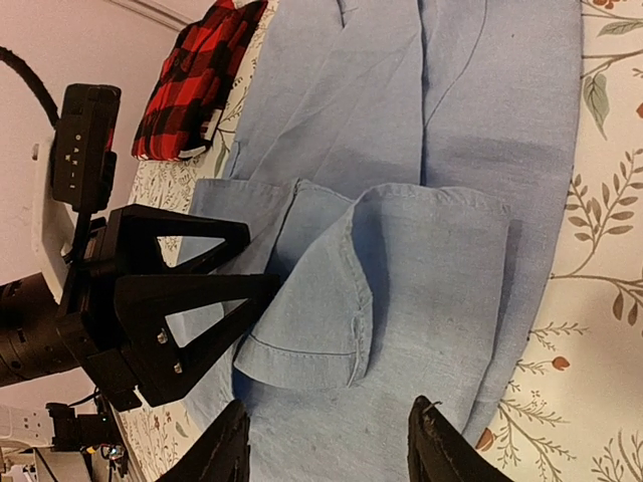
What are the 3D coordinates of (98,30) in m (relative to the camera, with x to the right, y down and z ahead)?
(-0.428, -0.398, 0.472)

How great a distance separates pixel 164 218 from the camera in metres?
0.19

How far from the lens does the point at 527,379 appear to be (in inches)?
4.52

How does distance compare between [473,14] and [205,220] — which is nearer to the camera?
[473,14]

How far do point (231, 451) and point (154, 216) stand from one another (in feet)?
0.49

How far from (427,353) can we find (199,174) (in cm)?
30.8

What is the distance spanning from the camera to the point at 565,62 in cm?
11.0

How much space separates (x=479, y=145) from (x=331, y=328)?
102 mm

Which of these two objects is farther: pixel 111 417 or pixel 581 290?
pixel 111 417

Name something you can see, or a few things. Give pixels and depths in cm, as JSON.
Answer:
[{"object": "red-and-black plaid shirt", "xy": [196, 75], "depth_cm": 35.4}]

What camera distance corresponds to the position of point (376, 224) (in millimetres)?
128

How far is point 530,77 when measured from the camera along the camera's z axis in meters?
0.12

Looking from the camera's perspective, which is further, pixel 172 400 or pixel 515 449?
pixel 172 400

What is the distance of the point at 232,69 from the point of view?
34.0cm

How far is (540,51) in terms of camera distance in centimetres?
11.7

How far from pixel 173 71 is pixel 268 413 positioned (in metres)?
0.44

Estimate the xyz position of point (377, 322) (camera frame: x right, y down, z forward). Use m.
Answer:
(0.022, 0.035, 0.139)

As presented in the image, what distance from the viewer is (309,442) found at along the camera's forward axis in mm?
160
